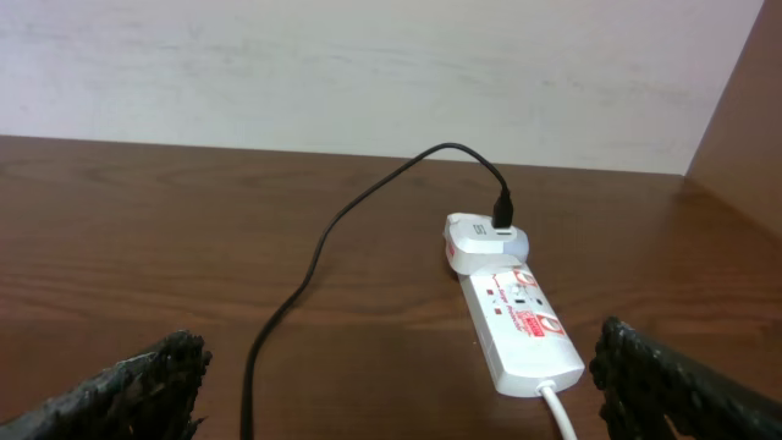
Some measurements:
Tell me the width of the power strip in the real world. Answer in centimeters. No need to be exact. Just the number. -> 6
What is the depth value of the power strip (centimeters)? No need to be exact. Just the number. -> 27
